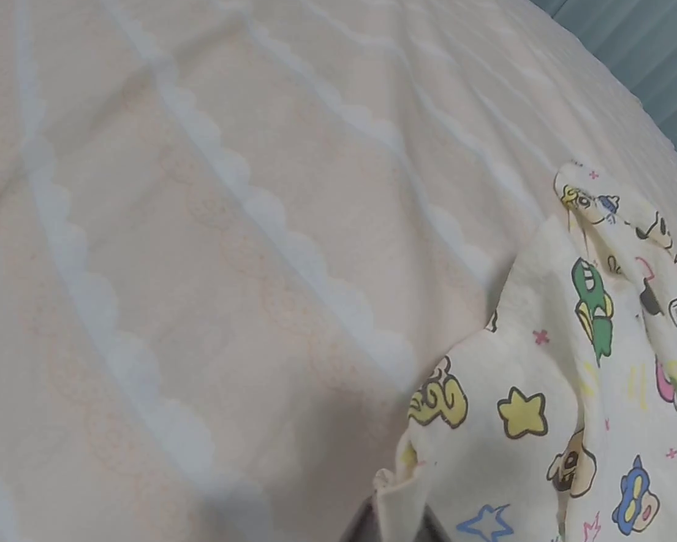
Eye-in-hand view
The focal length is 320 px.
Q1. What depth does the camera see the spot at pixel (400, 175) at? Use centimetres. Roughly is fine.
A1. Maybe 16 centimetres.

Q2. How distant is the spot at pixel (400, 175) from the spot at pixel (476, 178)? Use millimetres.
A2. Around 59 millimetres, point to point.

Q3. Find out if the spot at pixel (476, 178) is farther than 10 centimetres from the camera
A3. yep

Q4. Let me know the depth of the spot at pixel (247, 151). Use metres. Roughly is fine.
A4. Roughly 0.15 metres.

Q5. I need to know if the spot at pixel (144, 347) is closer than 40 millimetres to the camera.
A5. nope

